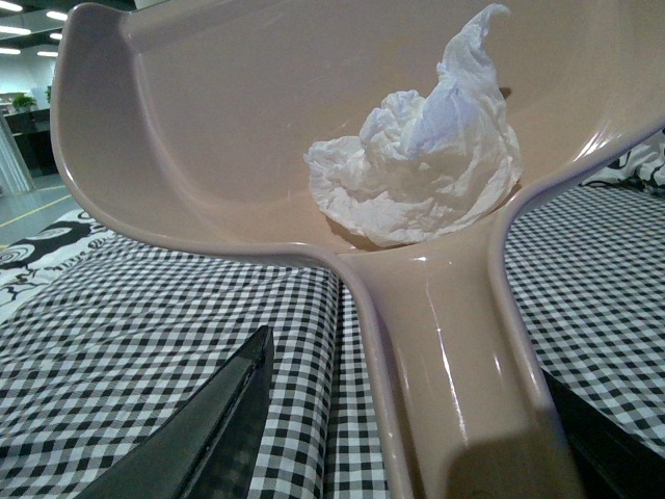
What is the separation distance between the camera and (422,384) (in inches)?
3.12

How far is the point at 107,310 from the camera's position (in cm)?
57.5

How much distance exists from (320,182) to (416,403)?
0.316 ft

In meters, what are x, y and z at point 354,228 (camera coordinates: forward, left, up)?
(0.134, -0.007, 0.009)

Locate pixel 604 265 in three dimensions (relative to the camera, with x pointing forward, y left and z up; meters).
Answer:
(0.689, -0.456, -0.017)

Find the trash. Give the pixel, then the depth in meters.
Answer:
(426, 156), 0.123 meters

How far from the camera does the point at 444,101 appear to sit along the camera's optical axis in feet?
0.417

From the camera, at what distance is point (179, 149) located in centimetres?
19.2

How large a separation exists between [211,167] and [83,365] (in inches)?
15.40

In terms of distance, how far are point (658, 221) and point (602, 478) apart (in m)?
0.977

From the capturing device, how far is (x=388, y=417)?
7.2 centimetres

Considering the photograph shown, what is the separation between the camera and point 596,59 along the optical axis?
150 millimetres

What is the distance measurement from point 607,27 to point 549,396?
0.148 meters

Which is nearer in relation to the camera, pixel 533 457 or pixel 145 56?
pixel 533 457

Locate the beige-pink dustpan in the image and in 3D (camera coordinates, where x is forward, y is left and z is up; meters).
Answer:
(209, 136), at (0.192, 0.057, 0.055)

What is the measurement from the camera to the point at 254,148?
187mm

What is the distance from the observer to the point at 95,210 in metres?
0.133

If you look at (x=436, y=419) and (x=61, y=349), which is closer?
(x=436, y=419)

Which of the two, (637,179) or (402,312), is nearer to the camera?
(402,312)
